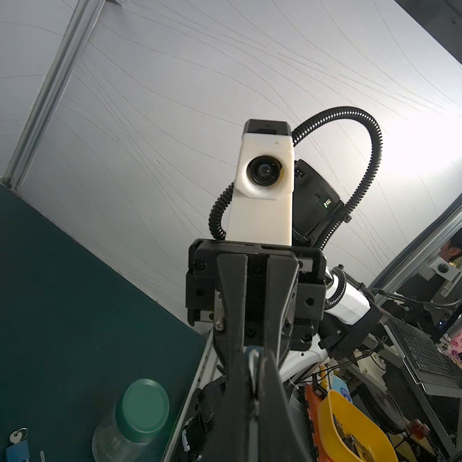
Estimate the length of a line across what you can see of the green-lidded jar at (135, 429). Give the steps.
Actual size ≈ 7.4 cm
Edges: (111, 410), (150, 441)
Size in the image = √((150 − 111)² + (441 − 410)²) = 50 px
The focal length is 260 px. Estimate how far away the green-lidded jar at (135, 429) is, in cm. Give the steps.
Depth = focal length × actual size ÷ size in the image = 260 × 7.4 ÷ 50 = 38.5 cm
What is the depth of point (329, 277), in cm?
34.1
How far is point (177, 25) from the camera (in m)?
0.641
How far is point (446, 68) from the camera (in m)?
0.597
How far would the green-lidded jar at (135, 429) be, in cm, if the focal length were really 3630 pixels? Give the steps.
Depth = focal length × actual size ÷ size in the image = 3630 × 7.4 ÷ 50 = 537.2 cm
